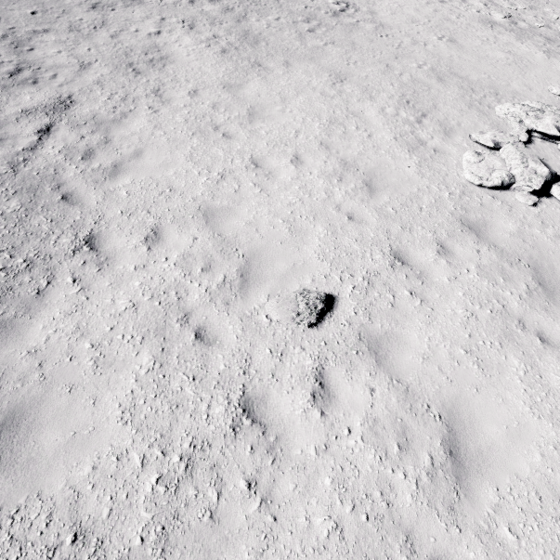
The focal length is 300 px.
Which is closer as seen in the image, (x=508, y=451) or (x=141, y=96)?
(x=508, y=451)

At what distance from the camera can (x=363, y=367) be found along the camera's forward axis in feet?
15.6

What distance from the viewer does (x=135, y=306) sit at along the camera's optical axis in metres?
4.90

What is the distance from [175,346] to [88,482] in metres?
1.83

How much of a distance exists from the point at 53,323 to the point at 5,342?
0.59m

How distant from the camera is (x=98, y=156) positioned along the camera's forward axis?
6903 mm

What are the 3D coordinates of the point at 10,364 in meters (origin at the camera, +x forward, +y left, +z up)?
(4.11, 3.69, -1.16)

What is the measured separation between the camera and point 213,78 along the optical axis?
9700 millimetres

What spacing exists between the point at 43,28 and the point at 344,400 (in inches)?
543

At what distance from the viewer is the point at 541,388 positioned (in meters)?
4.78

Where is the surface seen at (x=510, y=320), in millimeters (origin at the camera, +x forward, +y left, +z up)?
(5467, -4262, -754)

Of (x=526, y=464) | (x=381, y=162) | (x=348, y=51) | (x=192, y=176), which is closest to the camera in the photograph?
(x=526, y=464)

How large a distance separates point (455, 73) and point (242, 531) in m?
16.1

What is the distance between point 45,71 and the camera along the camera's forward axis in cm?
820

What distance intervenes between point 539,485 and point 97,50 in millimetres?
14690

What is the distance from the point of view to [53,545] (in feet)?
10.3

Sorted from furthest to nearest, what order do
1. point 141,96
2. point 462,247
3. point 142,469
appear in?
point 141,96
point 462,247
point 142,469

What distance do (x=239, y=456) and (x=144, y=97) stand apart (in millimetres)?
9535

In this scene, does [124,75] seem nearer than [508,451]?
No

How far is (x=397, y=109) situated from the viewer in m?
9.77

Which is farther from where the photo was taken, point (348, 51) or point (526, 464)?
point (348, 51)

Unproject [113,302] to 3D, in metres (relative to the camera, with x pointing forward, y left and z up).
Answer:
(4.90, 2.72, -0.36)

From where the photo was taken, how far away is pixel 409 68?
11.9 m
